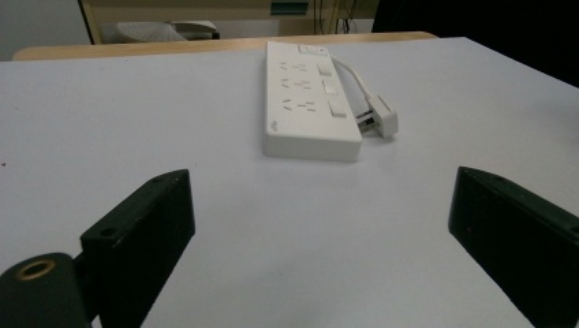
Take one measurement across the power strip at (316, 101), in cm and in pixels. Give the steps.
Physical size ≈ 12.1 cm
Opposite edges: (265, 98), (388, 107)
Apparent size = √((388 - 265)² + (107 - 98)²) = 123 px
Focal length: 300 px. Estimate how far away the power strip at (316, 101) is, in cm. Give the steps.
Distance = focal length · physical size / apparent size = 300 · 12.1 / 123 = 29.5 cm
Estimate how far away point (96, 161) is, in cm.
22.8
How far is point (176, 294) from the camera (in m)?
0.162
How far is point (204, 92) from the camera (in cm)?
32.8
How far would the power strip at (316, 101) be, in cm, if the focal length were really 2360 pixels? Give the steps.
Distance = focal length · physical size / apparent size = 2360 · 12.1 / 123 = 232.2 cm
